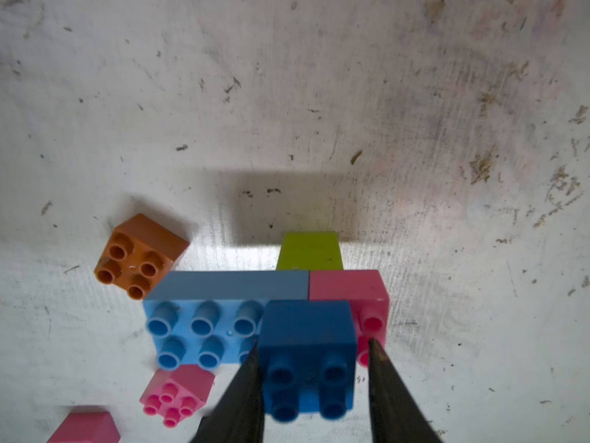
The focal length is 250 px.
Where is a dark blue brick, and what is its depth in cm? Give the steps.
Location: (307, 353)
Endpoints: (258, 362), (355, 360)
Size in the image = sqrt((355 - 258)^2 + (362 - 360)^2) = 97 px
True size ≈ 3.0 cm
Distance = focal length * true size / size in the image = 250 * 3.0 / 97 = 7.7 cm
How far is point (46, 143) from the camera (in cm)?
12.5
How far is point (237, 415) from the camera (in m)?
0.068
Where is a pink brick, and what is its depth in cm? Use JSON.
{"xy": [348, 286], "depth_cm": 9.9}
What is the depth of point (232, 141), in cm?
13.0
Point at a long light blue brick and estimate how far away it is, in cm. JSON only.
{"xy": [202, 329], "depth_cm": 9.5}
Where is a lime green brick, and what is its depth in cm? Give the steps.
Location: (309, 251)
Endpoints: (280, 252), (340, 250)
Size in the image = sqrt((340 - 280)^2 + (252 - 250)^2) = 60 px
True size ≈ 3.2 cm
Distance = focal length * true size / size in the image = 250 * 3.2 / 60 = 13.3 cm
